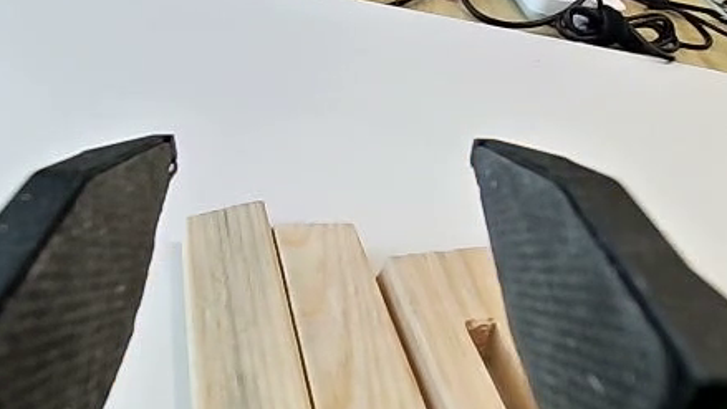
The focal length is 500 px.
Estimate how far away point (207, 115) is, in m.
0.285
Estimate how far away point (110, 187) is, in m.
0.074
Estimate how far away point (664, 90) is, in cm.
39.8
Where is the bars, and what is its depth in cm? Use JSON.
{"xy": [297, 391], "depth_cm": 15.5}
